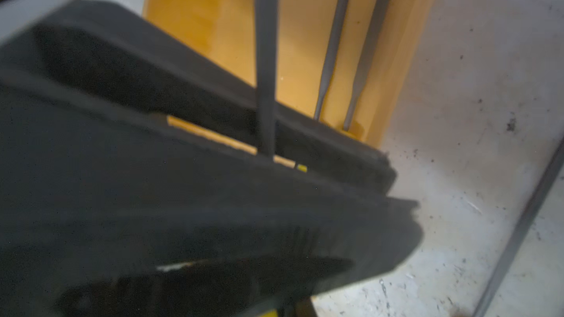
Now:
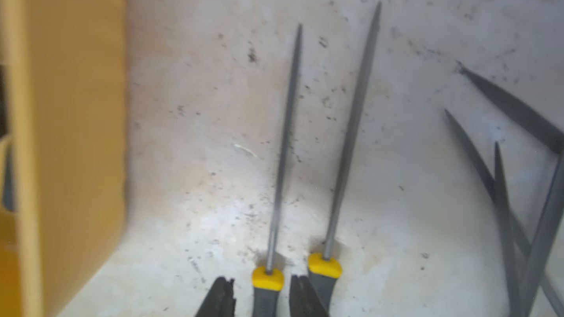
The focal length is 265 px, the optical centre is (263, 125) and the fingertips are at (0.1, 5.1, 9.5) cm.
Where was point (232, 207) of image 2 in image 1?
[441, 253]
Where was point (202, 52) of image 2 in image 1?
[455, 110]
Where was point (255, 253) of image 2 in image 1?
[453, 305]
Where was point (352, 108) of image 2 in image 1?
out of view
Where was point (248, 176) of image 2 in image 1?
[470, 232]
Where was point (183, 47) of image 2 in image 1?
[436, 102]
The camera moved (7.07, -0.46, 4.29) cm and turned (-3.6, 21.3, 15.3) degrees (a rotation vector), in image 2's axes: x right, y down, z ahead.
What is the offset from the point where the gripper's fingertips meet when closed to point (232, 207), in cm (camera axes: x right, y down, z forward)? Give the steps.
In image 1: (441, 253)
Lens distortion: small
Corrected for the turn = (441, 253) rotated by (3.6, -21.3, -15.3) degrees = (340, 184)
Disparity in x = 340 − 232 = 108 px
Pixels from centre = 340 − 263 = 77 px
Depth = (focal length × move right − pixels from centre × move ahead) ÷ disparity = (265 × 7.07 − 77 × 4.29) ÷ 108 = (1873.55 − 330.33) ÷ 108 = 1543.22 ÷ 108 = 14.3 cm
Right of the camera ≈ -1.7 cm
Down from the camera ≈ 4.1 cm
Offset = (right, down, depth) − fingertips = (-1.7, 4.1, 14.3) − (0.1, 5.1, 9.5) = (-1.8, -1.0, 4.8) cm
Would closing now pinch that exact spot? no
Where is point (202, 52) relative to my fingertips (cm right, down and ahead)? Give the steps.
In image 1: (455, 110)
Lens distortion: small
Corrected for the turn = (455, 110) rotated by (3.6, -21.3, -15.3) degrees = (324, 66)
Disparity in x = 324 − 202 = 122 px
Pixels from centre = 324 − 263 = 61 px
Depth = (focal length × move right − pixels from centre × move ahead) ÷ disparity = (265 × 7.07 − 61 × 4.29) ÷ 122 = (1873.55 − 261.69) ÷ 122 = 1611.86 ÷ 122 = 13.2 cm
Right of the camera ≈ -3.0 cm
Down from the camera ≈ -3.4 cm
Offset = (right, down, depth) − fingertips = (-3.0, -3.4, 13.2) − (0.1, 5.1, 9.5) = (-3.1, -8.5, 3.7) cm
Would closing now pinch that exact spot? no
